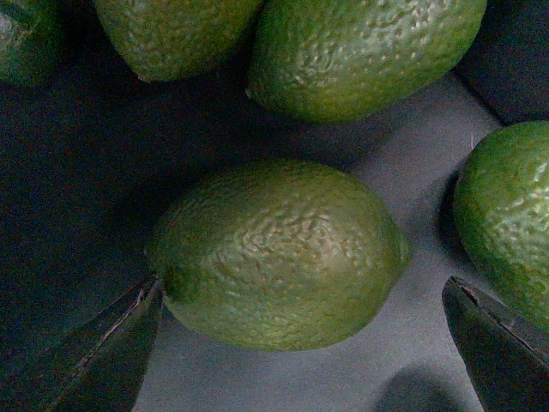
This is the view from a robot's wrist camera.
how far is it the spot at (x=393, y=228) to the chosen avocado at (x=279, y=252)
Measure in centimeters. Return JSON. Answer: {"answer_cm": 4}
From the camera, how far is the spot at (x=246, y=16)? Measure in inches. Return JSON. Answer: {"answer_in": 4}
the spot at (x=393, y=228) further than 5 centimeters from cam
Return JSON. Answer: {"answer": true}
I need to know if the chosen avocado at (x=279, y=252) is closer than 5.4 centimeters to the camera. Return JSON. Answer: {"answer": false}
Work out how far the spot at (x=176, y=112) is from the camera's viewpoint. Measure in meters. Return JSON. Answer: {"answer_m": 0.15}
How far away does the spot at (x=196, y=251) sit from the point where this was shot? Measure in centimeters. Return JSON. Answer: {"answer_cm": 10}
